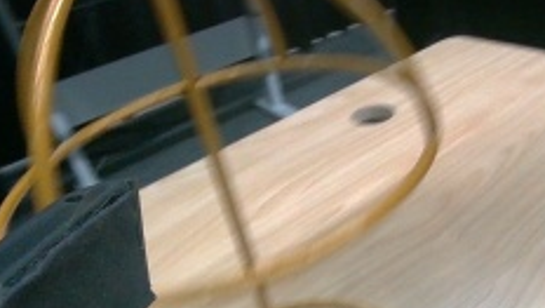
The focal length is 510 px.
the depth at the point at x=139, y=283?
Approximately 3.6 inches
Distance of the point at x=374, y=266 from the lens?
Approximately 14.6 inches
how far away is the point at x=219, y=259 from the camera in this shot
Approximately 16.6 inches
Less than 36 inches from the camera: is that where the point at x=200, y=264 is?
Yes
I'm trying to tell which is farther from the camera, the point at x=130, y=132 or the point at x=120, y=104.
The point at x=130, y=132
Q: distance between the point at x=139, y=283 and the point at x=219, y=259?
Approximately 13.3 inches
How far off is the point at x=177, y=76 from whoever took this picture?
Approximately 73.5 inches
